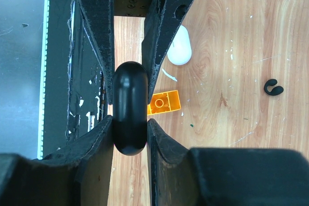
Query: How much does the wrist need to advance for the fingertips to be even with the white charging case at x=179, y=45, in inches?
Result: Roughly 7.1 in ahead of the tips.
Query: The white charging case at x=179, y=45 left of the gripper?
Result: No.
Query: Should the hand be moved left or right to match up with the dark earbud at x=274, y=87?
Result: Right, judging by the image.
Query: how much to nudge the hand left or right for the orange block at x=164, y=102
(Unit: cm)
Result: From here, 4.7 cm to the right.
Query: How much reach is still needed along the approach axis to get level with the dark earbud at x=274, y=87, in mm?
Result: Estimated 126 mm.
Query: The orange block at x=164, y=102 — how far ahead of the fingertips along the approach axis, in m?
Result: Approximately 0.105 m.
